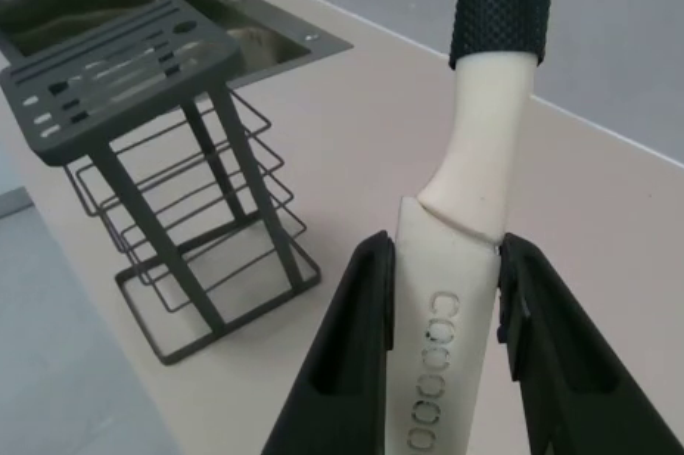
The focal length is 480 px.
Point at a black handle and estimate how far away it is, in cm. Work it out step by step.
Position in the image: (498, 21)
Endpoints: (453, 33), (546, 33)
Span in pixels = 546 − 453 = 93 px
Actual span ≈ 2.1 cm
Distance from the camera = focal length × actual span ÷ span in pixels = 480 × 2.1 ÷ 93 = 10.8 cm
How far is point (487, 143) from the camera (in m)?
0.109
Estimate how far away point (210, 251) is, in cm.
43.1
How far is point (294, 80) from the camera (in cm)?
61.9
